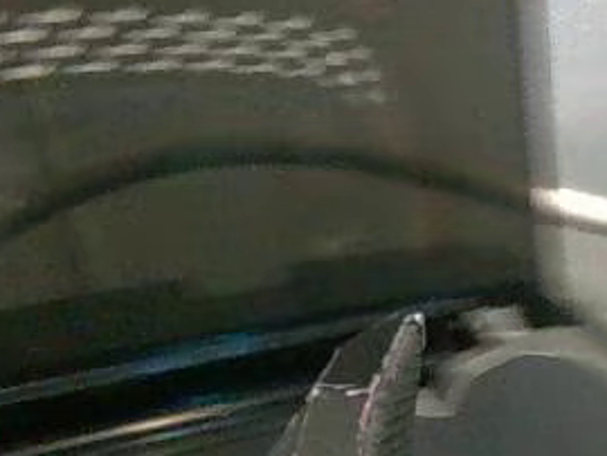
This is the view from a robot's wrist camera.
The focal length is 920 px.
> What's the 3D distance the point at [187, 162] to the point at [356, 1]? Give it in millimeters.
~101 mm.
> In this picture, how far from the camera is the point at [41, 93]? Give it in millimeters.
~390 mm.
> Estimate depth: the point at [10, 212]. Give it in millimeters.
~402 mm.
